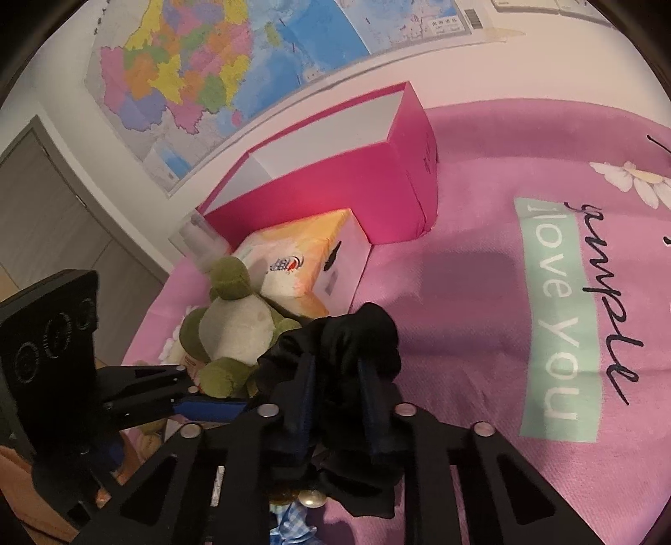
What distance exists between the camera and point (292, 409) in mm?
80

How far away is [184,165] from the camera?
53.3cm

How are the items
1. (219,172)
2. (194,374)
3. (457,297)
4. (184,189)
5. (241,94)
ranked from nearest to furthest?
1. (457,297)
2. (194,374)
3. (241,94)
4. (219,172)
5. (184,189)

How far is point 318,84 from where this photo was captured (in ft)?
0.913

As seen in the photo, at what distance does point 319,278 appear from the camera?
0.537ft

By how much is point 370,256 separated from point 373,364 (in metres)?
0.128

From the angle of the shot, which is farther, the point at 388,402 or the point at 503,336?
the point at 503,336

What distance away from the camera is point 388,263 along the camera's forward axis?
0.678ft

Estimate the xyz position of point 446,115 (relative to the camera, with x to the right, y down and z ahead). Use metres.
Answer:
(0.131, -0.213, 0.237)

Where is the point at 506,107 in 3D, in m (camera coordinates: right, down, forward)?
(0.193, -0.212, 0.191)

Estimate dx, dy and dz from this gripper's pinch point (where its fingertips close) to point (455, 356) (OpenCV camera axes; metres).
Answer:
(0.065, -0.001, 0.002)

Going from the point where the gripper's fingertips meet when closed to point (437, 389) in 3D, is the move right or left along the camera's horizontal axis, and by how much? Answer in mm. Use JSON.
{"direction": "right", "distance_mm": 55}

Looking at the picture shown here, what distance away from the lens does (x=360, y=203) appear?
0.189m

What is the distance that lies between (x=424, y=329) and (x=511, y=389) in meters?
0.064

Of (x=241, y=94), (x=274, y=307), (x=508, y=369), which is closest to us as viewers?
(x=508, y=369)

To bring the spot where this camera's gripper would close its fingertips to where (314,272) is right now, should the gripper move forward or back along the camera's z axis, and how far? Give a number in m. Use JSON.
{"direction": "forward", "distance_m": 0.033}

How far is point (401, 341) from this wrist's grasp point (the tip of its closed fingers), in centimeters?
4.7

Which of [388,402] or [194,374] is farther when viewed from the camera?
[194,374]

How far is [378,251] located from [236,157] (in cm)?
41.9

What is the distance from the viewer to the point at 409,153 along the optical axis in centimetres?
16.5

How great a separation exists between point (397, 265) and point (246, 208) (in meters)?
0.152

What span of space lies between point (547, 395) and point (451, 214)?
0.532 ft

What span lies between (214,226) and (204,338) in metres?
0.160

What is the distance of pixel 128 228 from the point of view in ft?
3.508

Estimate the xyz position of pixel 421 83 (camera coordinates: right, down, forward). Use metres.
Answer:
(0.104, -0.259, 0.230)

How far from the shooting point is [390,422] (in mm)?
74

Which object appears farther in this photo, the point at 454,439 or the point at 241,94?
the point at 241,94
